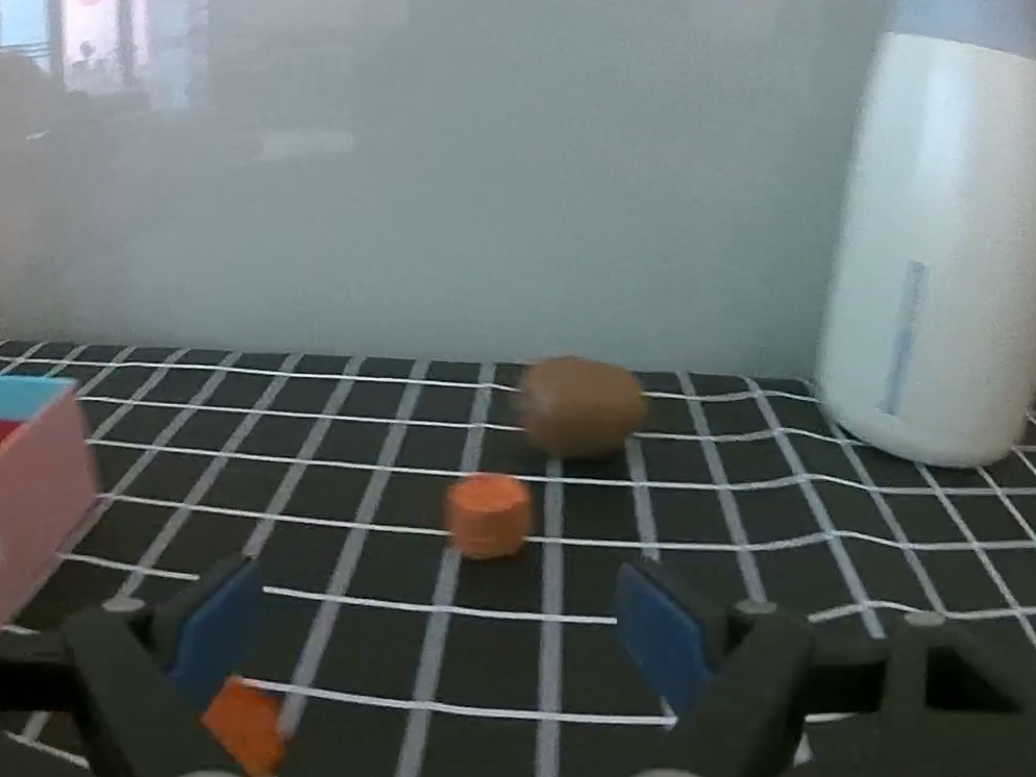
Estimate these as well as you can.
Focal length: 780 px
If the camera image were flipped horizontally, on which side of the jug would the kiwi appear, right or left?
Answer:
Right
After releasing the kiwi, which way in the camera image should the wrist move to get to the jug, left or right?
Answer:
Right
